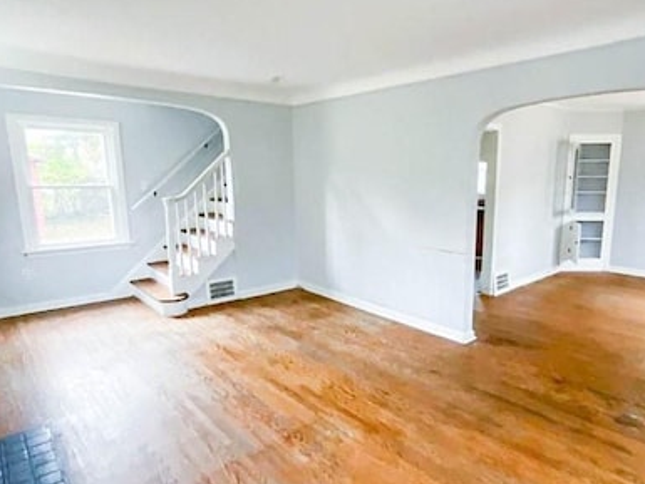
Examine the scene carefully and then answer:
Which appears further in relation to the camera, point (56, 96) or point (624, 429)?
point (56, 96)

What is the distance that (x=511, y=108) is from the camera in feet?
10.8

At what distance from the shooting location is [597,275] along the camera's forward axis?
19.7ft

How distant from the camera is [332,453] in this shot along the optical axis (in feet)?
7.82

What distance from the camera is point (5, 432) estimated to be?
2.84 meters

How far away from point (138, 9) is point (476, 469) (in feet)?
10.5

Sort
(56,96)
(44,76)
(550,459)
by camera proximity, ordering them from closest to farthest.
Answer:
(550,459) → (44,76) → (56,96)

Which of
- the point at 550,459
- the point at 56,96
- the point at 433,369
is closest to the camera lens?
the point at 550,459

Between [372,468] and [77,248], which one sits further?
[77,248]

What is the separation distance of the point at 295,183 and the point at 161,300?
2.03 m

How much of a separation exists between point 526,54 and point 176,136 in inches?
169

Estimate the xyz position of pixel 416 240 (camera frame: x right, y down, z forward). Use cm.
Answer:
(93, -1, 412)

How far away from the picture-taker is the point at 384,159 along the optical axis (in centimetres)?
432

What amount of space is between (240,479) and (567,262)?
5.96m

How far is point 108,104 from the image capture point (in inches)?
209

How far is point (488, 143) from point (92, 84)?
4090mm

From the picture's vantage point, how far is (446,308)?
3.89 metres

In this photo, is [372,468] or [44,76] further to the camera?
[44,76]

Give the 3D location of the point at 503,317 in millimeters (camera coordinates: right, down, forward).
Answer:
(1937, 803, 4379)

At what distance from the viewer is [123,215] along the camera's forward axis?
18.2 ft

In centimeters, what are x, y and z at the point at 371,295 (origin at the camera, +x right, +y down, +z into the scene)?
(57, 59, 473)

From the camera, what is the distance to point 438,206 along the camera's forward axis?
3.86 metres

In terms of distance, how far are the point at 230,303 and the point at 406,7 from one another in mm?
3712
